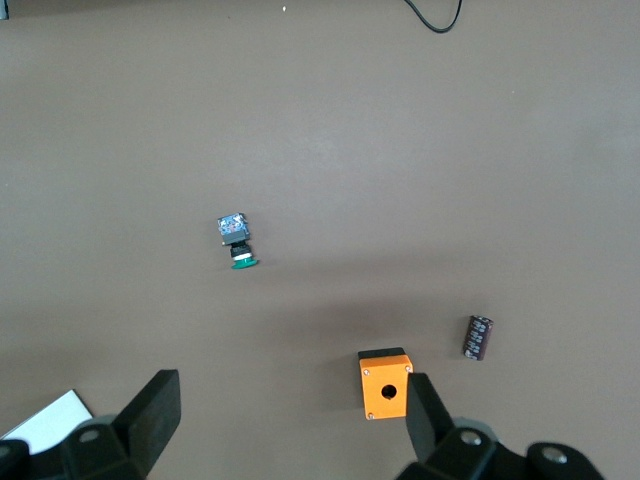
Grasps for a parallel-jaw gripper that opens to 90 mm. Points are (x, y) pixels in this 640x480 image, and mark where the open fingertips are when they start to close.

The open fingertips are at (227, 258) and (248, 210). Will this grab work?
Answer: No

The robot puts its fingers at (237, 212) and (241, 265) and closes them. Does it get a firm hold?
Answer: No

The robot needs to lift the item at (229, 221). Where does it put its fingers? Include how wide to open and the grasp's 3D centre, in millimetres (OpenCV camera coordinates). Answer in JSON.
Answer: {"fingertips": [[218, 232], [254, 222]], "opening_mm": 56, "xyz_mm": [-128, -20, 577]}

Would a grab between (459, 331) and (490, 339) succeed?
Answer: Yes

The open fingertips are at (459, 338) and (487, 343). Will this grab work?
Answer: Yes

